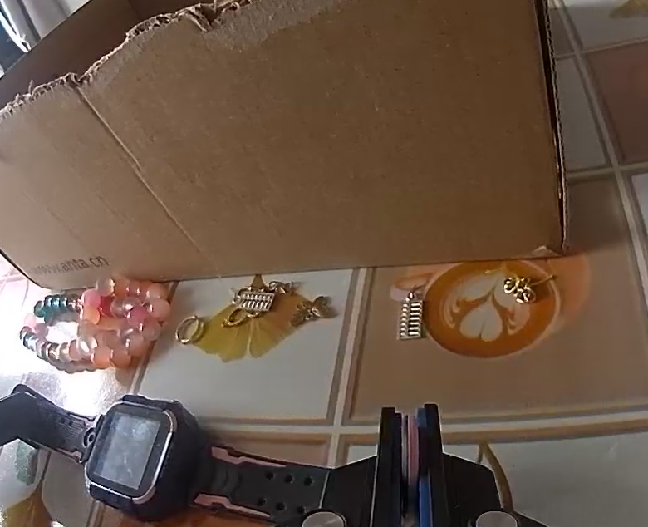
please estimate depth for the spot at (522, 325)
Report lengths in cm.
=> Maybe 14.8 centimetres.
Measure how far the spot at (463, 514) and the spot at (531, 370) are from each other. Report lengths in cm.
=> Around 7.1 centimetres, point to point.
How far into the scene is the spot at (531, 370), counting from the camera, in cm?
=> Maybe 13.8 centimetres.
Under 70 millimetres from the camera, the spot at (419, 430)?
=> No.
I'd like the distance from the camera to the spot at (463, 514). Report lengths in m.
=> Somewhere near 0.079 metres.
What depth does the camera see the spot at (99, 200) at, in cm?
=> Roughly 19.5 centimetres from the viewpoint.
